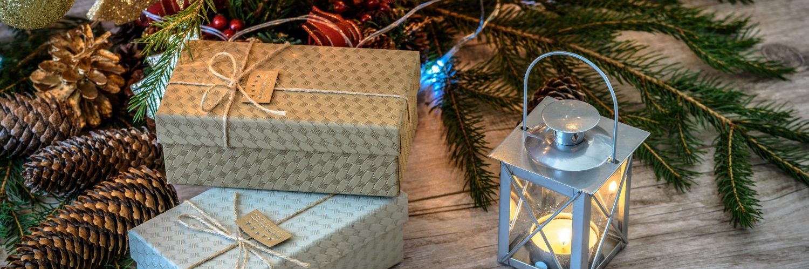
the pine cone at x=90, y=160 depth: 0.814 meters
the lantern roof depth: 0.709 meters
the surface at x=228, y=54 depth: 0.770 meters
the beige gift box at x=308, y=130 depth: 0.725 meters
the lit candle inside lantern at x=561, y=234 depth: 0.763 meters
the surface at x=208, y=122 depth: 0.727 meters
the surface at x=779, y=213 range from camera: 0.828 meters
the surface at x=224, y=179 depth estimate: 0.759 meters
